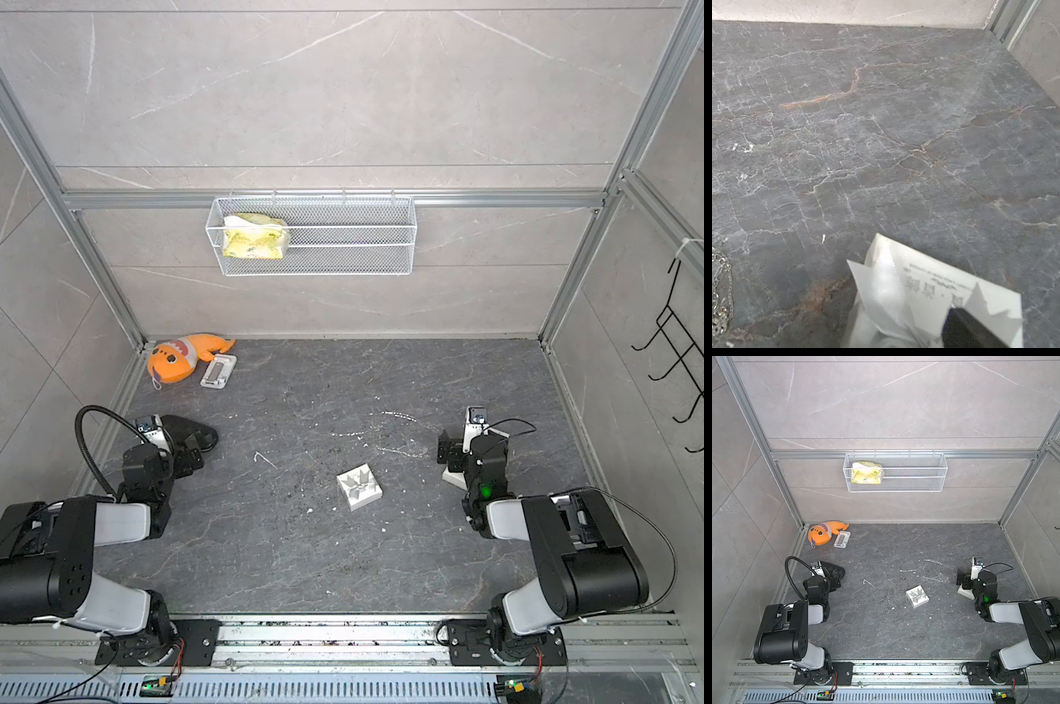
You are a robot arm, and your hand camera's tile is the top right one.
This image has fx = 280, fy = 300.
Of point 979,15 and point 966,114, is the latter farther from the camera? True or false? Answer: false
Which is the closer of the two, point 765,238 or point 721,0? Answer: point 765,238
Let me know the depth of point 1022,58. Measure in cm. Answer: 45cm
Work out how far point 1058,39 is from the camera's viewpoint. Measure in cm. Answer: 44cm
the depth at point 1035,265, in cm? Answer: 23cm
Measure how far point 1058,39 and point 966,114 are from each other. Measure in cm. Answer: 22cm
